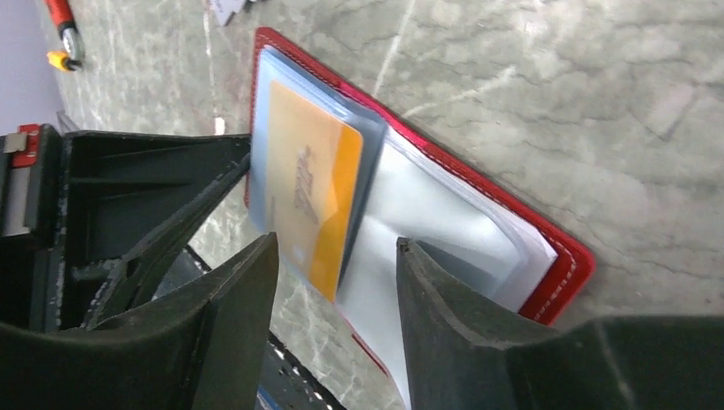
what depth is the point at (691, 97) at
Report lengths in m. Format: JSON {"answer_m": 0.087}
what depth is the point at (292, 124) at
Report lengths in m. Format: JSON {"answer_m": 0.167}
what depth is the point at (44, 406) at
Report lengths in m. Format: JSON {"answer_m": 0.039}
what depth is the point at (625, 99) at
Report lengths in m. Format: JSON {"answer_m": 0.095}
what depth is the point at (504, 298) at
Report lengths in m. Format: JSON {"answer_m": 0.129}
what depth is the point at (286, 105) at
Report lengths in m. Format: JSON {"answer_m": 0.166}
